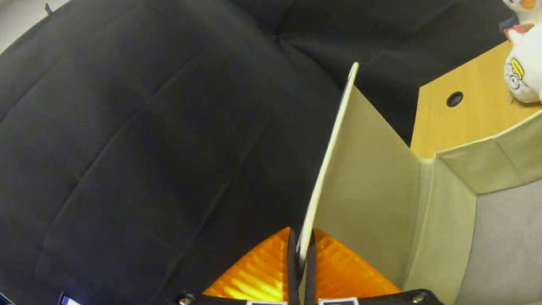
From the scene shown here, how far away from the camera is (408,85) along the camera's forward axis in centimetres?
85.7

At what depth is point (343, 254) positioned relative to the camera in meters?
0.113

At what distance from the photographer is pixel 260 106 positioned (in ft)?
2.776

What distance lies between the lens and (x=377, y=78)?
0.913 meters

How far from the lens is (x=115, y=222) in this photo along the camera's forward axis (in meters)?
0.589

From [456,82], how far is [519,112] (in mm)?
302

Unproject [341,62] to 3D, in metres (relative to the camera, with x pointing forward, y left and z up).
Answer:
(0.934, -0.267, 0.398)

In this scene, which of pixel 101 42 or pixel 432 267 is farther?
pixel 101 42

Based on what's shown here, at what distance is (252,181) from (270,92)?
1.141 feet

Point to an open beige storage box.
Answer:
[506, 229]

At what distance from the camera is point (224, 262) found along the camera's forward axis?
0.692 meters

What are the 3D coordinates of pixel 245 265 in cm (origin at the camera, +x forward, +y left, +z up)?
(10.7, 1.2, -5.8)

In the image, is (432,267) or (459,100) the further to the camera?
(459,100)

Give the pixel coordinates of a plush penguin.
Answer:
[526, 0]

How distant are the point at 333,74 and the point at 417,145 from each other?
513 millimetres

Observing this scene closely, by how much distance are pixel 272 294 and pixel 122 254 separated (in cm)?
68.5

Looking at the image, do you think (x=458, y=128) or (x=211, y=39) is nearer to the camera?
(x=458, y=128)

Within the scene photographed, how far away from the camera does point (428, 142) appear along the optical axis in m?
0.623

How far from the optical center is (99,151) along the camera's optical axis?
0.606 m
